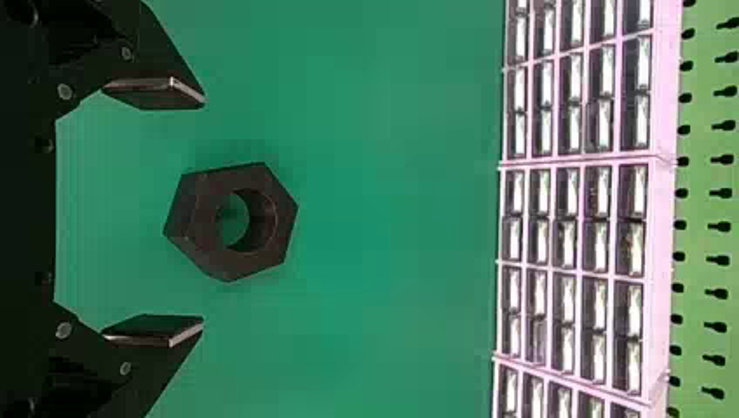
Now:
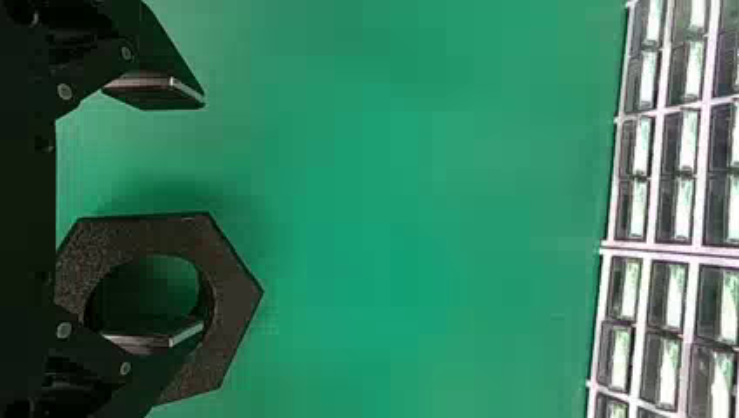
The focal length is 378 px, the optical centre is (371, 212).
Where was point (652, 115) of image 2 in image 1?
[525, 66]
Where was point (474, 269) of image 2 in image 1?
[414, 188]
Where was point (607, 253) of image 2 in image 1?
[503, 169]
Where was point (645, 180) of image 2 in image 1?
[523, 114]
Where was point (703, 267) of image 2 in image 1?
[559, 170]
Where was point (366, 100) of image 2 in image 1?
[331, 78]
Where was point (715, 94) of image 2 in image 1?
[561, 49]
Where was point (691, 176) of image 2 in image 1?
[550, 109]
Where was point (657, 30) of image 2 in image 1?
[525, 0]
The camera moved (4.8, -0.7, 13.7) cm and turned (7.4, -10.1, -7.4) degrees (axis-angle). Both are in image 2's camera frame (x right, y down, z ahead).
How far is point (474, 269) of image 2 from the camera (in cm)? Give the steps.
In image 1: (414, 188)
Lens distortion: small
Without the rotation = (414, 188) rotated by (-7.4, 10.1, 7.4) degrees = (483, 247)
Shift in y = 247 − 269 = -22 px
Pixels from centre = 247 − 212 = 35 px
Depth = (focal length × move down − pixels from centre × move ahead) ÷ shift = (378 × (-0.7) − 35 × 13.7) ÷ (-22) = (-264.6 − 479.5) ÷ (-22) = -744.1 ÷ (-22) = 33.8 cm
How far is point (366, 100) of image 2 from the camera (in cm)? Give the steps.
In image 1: (331, 78)
Lens distortion: small
Without the rotation = (331, 78) rotated by (-7.4, 10.1, 7.4) degrees = (412, 131)
Shift in x = 412 − 366 = 46 px
Pixels from centre = 412 − 371 = 41 px
Depth = (focal length × move right − pixels from centre × move ahead) ÷ shift = (378 × 4.8 − 41 × 13.7) ÷ 46 = (1814.4 − 561.7) ÷ 46 = 1252.7 ÷ 46 = 27.2 cm
